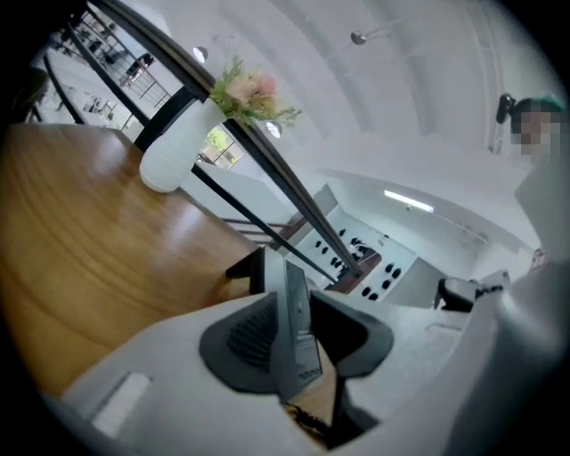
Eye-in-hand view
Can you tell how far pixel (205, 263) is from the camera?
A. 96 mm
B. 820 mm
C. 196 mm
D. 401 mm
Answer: C
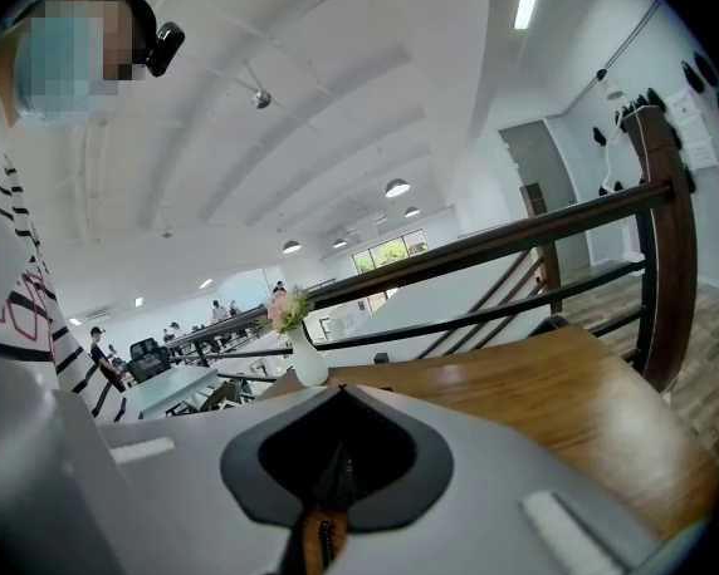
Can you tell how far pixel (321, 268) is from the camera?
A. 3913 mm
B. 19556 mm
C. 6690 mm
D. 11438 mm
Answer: C
